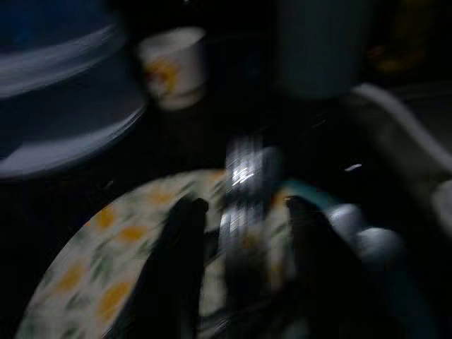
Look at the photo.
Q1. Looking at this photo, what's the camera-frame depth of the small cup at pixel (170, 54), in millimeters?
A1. 360 millimeters.

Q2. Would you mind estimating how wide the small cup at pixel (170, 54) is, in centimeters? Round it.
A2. 8 centimeters.

